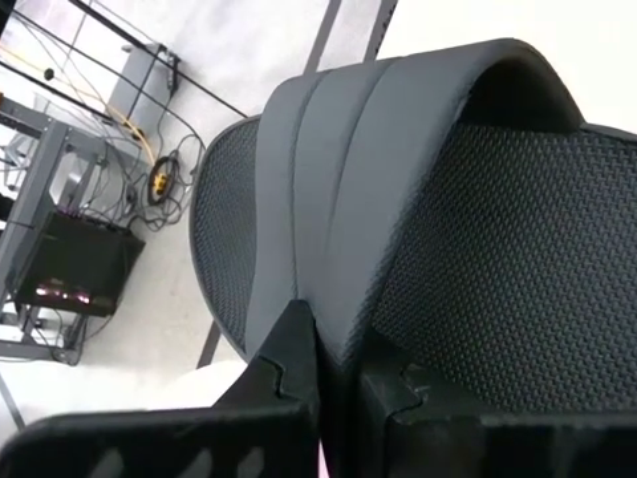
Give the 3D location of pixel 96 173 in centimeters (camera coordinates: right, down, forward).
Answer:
(-131.6, -38.9, 243.4)

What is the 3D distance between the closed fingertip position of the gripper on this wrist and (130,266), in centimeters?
231.7

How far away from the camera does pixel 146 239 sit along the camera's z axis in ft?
7.176

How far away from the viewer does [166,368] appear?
181.1 centimetres

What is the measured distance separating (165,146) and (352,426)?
8.012ft

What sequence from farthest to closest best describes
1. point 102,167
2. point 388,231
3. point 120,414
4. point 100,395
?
point 102,167
point 100,395
point 388,231
point 120,414

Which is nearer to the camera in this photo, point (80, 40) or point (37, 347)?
point (37, 347)

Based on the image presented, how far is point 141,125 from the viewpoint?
98.79 inches

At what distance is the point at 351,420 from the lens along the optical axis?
0.265 feet

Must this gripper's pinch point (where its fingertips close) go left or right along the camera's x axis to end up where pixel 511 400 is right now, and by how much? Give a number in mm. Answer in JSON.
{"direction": "right", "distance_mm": 52}

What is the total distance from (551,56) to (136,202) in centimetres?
233.8

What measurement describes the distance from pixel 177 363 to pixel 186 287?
1.076 ft

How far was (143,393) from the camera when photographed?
184.9cm

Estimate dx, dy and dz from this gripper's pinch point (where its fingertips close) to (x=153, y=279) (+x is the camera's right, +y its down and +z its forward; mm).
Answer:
(-818, 179, 1943)

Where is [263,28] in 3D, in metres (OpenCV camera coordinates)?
(-0.271, -1.022, 2.073)

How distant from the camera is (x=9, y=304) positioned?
232.5 cm

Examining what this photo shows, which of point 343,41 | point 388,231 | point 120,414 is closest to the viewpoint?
point 120,414

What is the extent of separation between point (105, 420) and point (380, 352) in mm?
53

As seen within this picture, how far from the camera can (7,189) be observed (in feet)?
7.129

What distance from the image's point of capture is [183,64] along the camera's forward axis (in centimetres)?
244.0

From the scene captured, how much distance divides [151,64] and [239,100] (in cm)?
84.2

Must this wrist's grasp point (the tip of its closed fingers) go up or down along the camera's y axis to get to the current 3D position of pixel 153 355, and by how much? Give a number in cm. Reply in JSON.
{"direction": "down", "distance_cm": 50.8}

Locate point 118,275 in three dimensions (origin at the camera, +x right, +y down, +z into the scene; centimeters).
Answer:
(-104.7, 19.1, 216.2)

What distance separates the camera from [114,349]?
2082mm

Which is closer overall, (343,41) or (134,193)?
(343,41)
